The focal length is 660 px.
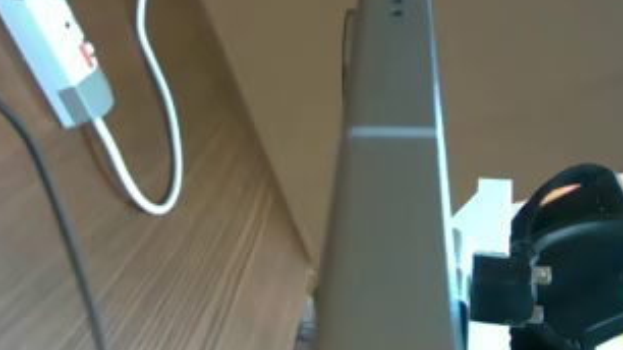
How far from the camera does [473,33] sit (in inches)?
34.16

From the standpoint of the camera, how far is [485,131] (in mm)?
921

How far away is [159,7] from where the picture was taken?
0.752 m

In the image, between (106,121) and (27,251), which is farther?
(106,121)

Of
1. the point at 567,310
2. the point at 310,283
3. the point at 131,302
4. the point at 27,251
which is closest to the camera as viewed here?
the point at 567,310

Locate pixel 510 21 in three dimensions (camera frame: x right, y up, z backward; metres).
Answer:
(0.267, 0.206, -0.857)

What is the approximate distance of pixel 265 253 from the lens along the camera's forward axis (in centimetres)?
84.9

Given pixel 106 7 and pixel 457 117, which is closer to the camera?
pixel 106 7

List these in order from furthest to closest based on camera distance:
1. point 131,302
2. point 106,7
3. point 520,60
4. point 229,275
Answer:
point 520,60 > point 229,275 > point 106,7 > point 131,302

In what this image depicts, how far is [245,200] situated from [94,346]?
0.377 m

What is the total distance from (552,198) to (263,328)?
0.542 metres

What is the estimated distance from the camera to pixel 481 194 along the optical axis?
0.646 feet

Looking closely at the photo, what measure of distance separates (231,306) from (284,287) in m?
0.176

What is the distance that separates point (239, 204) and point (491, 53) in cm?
39.2

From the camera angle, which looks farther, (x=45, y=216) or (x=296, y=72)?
(x=296, y=72)

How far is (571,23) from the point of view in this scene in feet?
2.791

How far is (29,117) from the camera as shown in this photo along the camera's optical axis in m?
0.482

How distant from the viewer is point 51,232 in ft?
1.541

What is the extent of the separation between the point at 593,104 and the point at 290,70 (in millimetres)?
429

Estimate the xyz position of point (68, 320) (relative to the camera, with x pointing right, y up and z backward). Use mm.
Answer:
(-160, -97, -460)

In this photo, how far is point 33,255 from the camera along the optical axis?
1.464 ft

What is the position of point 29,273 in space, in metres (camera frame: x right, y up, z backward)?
(-0.176, -0.062, -0.437)

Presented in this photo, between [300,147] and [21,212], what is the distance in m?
0.551
